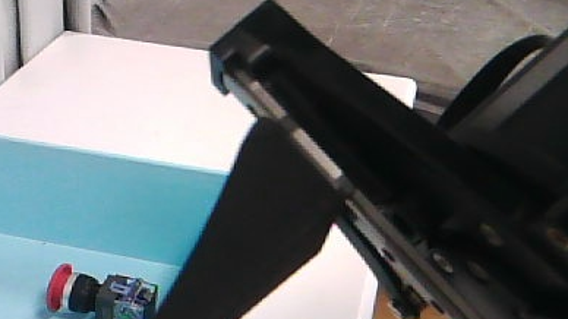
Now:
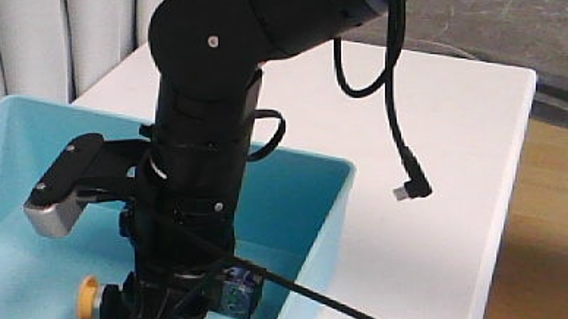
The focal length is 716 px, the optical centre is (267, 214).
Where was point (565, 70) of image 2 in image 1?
[441, 79]
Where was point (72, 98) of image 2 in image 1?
out of view
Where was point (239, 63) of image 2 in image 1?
moved
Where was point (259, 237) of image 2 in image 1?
[148, 254]
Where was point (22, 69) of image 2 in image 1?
out of view
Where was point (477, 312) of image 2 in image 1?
[366, 315]
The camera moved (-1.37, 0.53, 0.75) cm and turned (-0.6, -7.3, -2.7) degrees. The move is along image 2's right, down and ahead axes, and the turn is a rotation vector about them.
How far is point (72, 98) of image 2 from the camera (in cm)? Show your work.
Same point in image 1: out of view, so can't triangulate
Estimated depth ≈ 75.1 cm
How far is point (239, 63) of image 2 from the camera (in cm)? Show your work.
Same point in image 1: it moved, so can't triangulate
Estimated depth ≈ 35.6 cm
